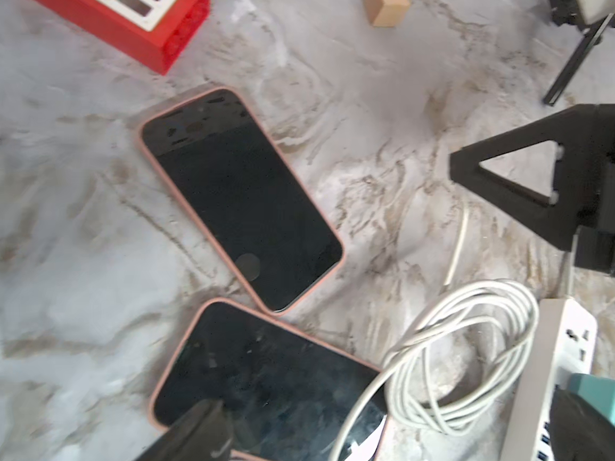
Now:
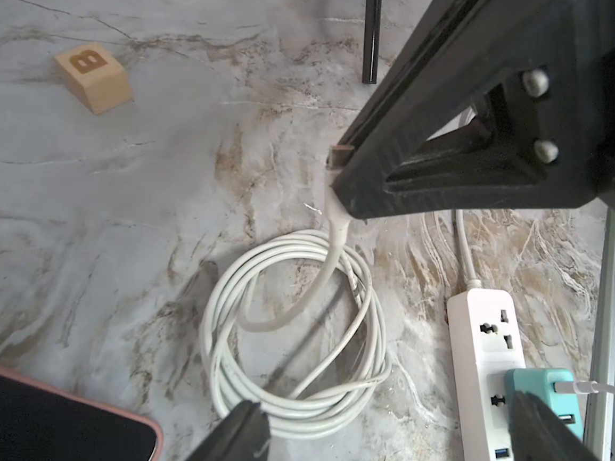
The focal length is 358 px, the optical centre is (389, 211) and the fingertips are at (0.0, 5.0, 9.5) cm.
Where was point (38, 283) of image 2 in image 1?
[308, 115]
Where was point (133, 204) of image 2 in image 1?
[372, 97]
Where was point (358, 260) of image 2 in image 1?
[488, 225]
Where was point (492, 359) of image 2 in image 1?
[566, 358]
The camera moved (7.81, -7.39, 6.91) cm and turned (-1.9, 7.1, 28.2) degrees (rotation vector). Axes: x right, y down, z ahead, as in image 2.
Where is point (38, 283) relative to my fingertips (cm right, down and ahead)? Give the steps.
In image 1: (308, 115)
Lens distortion: small
Corrected for the turn = (308, 115) rotated by (1.9, -7.1, -28.2) degrees = (219, 162)
Disparity in x = 219 - 38 = 181 px
Pixels from centre = 219 - 389 = -170 px
Depth = (focal length * move right - pixels from centre * move ahead) / disparity = (358 * 7.81 - (-170) * 6.91) / 181 = (2795.98 - (-1174.7)) / 181 = 3970.68 / 181 = 21.9 cm
Right of the camera ≈ -21.5 cm
Down from the camera ≈ 4.1 cm
Offset = (right, down, depth) - fingertips = (-21.5, 4.1, 21.9) - (0.0, 5.0, 9.5) = (-21.5, -0.9, 12.4) cm
Between the fingers? no
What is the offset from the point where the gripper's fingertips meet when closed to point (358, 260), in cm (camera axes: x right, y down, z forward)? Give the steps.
In image 1: (488, 225)
Lens distortion: small
Corrected for the turn = (488, 225) rotated by (1.9, -7.1, -28.2) degrees = (436, 177)
Disparity in y = 177 - 260 = -83 px
Pixels from centre = 177 - 211 = -34 px
Depth = (focal length * move down - pixels from centre * move ahead) / disparity = (358 * (-7.39) - (-34) * 6.91) / (-83) = (-2645.62 - (-234.94)) / (-83) = -2410.68 / (-83) = 29.0 cm
Right of the camera ≈ -2.6 cm
Down from the camera ≈ 3.8 cm
Offset = (right, down, depth) - fingertips = (-2.6, 3.8, 29.0) - (0.0, 5.0, 9.5) = (-2.6, -1.2, 19.5) cm
Between the fingers? no
